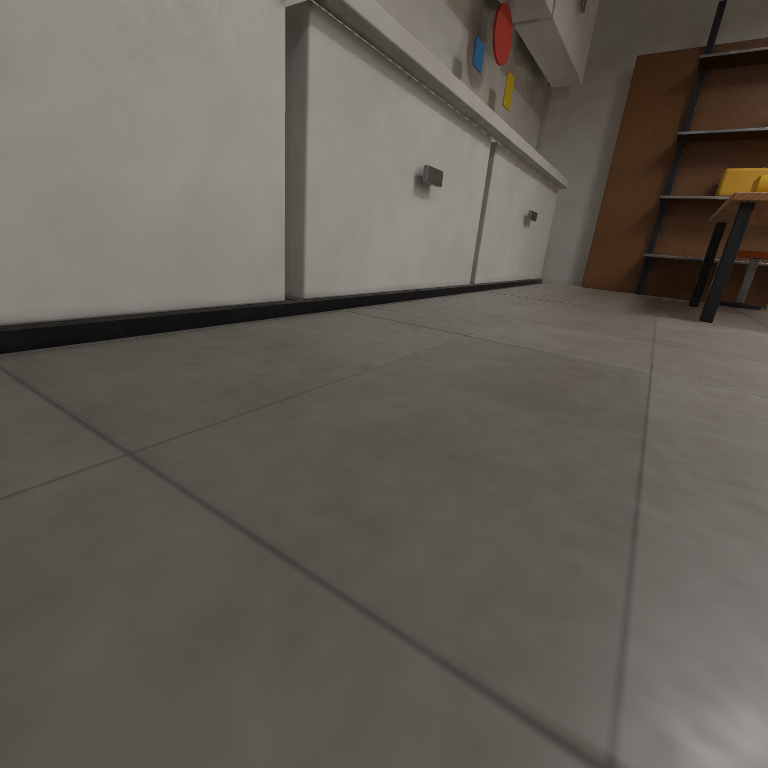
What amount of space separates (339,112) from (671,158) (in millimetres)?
4188

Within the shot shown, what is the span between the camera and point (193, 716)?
0.264 meters

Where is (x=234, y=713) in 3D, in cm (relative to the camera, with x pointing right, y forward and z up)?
(-10.0, 26.8, -22.1)

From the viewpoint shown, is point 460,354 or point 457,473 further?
point 460,354

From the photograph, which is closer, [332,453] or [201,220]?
[332,453]

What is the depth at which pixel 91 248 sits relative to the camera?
1004 millimetres

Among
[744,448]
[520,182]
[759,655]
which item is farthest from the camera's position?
[520,182]

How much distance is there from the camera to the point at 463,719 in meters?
0.276

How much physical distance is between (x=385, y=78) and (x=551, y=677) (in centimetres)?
210.7

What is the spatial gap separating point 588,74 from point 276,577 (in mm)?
5956

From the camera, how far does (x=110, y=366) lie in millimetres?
874

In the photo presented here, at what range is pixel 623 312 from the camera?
8.803 feet

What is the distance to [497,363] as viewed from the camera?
3.848ft

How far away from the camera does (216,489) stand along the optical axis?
0.496 m

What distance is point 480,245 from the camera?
3.089 m

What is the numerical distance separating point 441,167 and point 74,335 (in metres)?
2.050

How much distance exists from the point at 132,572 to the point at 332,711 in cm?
22.3

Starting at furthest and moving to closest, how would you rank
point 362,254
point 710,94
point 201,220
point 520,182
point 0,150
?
point 710,94, point 520,182, point 362,254, point 201,220, point 0,150

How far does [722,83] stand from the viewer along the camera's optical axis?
12.343ft

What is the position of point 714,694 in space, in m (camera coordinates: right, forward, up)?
(0.254, 0.308, -0.239)

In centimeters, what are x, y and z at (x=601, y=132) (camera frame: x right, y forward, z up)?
(245.2, 451.4, 283.5)

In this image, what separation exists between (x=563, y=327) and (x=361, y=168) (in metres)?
1.169

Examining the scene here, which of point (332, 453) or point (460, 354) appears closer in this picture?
point (332, 453)
